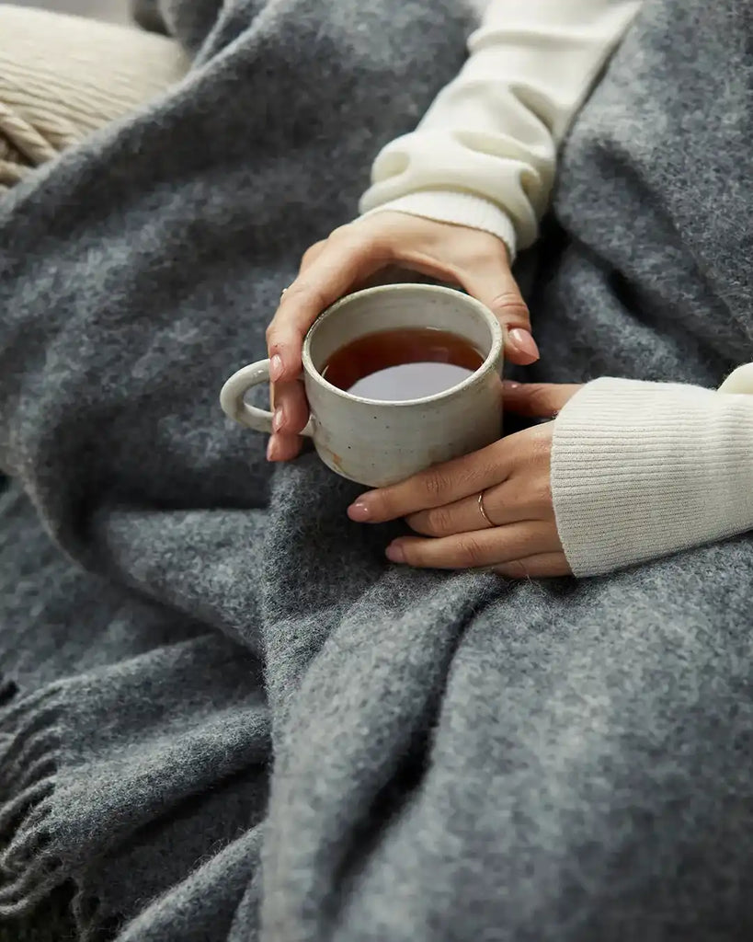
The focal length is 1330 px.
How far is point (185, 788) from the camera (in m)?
0.572
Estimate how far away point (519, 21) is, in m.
0.688
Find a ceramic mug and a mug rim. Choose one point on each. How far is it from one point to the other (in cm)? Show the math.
Ceramic mug: at (390, 423), depth ≈ 53.3 cm
Mug rim: at (401, 287), depth ≈ 57.5 cm
Offset in the image plane ≈ 6.0 cm
Depth offset = 57.5 − 53.3 = 4.2 cm
Straight-line distance = √(offset in the image plane² + depth offset²) = √(6.0² + 4.2²) = 7.3 cm
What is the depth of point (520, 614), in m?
0.543
